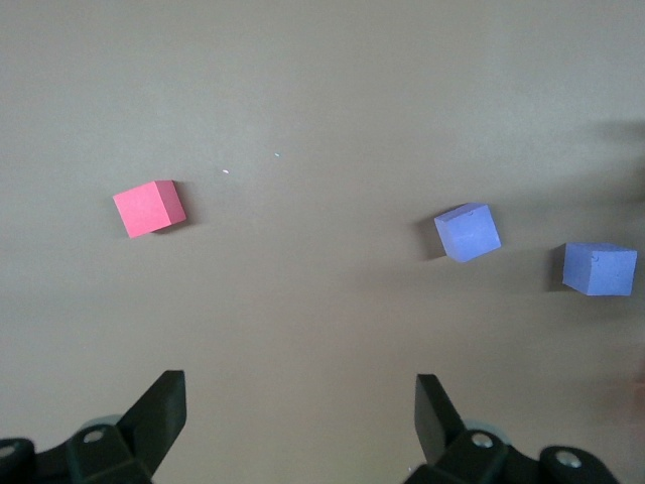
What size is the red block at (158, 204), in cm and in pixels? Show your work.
Physical size ~ 8.0 cm
Opposite edges: (121, 218), (179, 197)
Size in pixels = sqrt((179 - 121)**2 + (218 - 197)**2) = 62 px
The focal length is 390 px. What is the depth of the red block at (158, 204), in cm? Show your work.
Distance from the camera = focal length * physical size / size in pixels = 390 * 8.0 / 62 = 50.3 cm
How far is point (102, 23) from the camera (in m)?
0.520
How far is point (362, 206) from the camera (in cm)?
56.6
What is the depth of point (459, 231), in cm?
51.3
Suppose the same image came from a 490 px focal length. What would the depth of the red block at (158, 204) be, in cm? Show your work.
Distance from the camera = focal length * physical size / size in pixels = 490 * 8.0 / 62 = 63.2 cm
